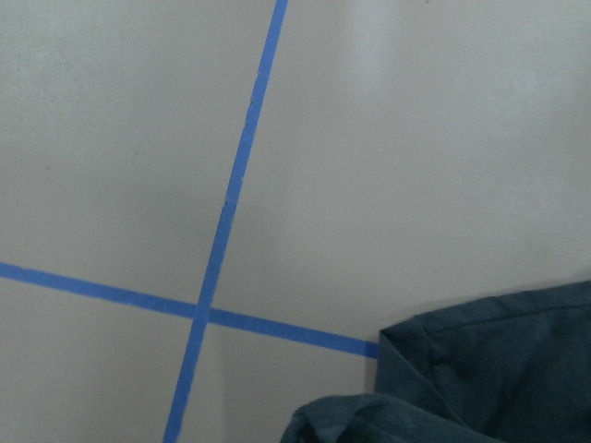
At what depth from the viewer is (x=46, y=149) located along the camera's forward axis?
0.332 metres

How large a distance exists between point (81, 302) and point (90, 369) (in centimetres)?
4.6

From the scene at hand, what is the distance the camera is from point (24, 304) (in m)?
0.301

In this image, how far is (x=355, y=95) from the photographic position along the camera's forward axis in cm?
33.6

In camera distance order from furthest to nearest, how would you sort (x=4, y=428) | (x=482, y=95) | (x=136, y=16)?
(x=136, y=16) > (x=482, y=95) > (x=4, y=428)

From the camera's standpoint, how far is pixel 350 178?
12.49 inches

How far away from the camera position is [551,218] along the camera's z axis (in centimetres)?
30.5

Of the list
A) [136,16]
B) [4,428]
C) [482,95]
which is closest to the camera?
[4,428]

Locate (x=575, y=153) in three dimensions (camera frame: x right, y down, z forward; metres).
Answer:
(0.208, -0.052, 0.318)

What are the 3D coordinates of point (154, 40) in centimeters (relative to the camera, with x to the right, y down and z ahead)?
(-11.7, -15.3, 35.6)

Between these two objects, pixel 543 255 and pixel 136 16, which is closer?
pixel 543 255

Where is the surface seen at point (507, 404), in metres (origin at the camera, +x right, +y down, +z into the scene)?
(0.132, 0.113, 0.268)

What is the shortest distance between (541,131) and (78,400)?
1.246ft

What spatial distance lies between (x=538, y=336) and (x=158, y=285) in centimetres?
25.7

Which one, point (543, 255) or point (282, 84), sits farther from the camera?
point (282, 84)

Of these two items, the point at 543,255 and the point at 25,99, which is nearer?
the point at 543,255

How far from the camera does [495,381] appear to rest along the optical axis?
0.894 feet

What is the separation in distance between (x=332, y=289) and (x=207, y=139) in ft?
0.485

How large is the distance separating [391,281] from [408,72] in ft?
0.550

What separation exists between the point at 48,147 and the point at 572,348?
1.311ft

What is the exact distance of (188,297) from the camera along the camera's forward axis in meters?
0.298

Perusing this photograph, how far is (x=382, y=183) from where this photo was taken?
0.316m

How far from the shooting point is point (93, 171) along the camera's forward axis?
326mm
